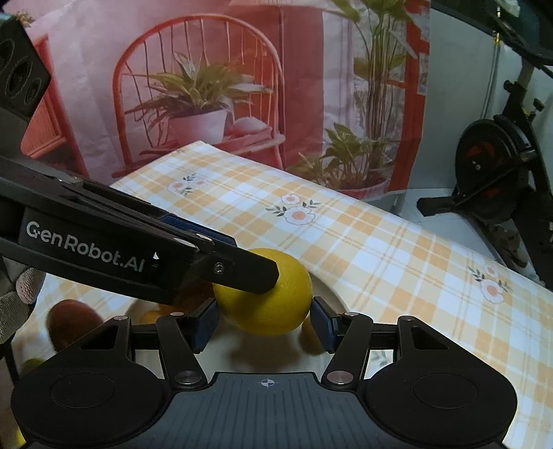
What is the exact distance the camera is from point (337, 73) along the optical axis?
0.55 m

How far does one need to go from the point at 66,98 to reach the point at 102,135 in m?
0.14

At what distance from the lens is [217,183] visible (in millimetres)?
405

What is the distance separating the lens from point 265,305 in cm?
12.9

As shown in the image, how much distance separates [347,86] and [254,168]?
403mm

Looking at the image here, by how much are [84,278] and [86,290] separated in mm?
266

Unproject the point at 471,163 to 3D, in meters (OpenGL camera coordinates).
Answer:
(0.965, 0.367, -0.874)

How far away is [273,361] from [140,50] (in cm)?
62.1

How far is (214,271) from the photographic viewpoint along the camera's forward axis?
105 millimetres

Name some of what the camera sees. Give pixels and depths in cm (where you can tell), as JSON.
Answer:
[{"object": "green fruit", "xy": [31, 363]}, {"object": "red apple", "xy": [71, 321], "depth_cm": 16.4}, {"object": "lemon", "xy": [273, 307], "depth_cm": 13.0}]

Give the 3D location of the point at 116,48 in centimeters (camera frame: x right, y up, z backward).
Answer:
(-32.4, 42.6, -37.6)

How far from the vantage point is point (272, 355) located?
0.629ft

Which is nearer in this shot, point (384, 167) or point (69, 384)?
point (69, 384)

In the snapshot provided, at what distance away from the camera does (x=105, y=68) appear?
1.304 feet

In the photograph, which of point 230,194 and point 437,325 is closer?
point 437,325

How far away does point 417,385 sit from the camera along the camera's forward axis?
4.6 cm

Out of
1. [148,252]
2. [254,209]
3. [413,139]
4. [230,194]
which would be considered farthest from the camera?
[413,139]

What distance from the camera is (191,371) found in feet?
0.20
